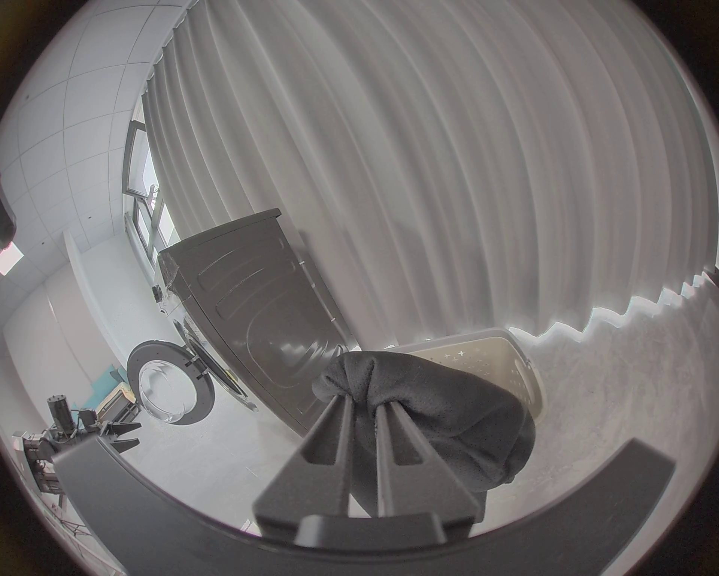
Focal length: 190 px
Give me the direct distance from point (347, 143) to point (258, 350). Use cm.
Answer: It comes to 74.0 cm.
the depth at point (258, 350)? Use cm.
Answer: It's roughly 47.8 cm from the lens.
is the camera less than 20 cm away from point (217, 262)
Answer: no
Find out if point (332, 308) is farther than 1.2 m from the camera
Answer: no
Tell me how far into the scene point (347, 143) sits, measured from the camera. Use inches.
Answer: Approximately 23.8 in.
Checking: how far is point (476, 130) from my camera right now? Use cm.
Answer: Close to 41.7 cm.
